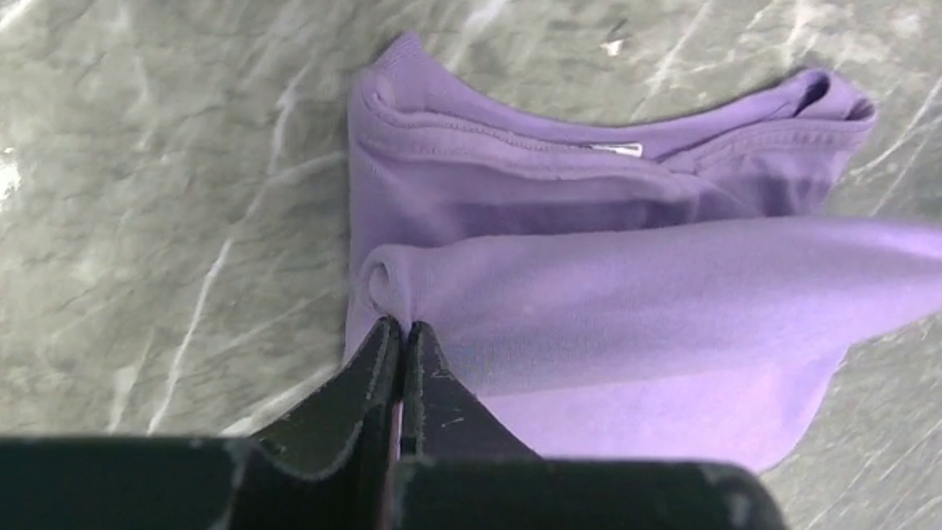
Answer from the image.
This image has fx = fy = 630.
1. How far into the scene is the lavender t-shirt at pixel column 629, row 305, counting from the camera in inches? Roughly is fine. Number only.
8
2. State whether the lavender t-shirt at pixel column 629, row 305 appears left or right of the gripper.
right
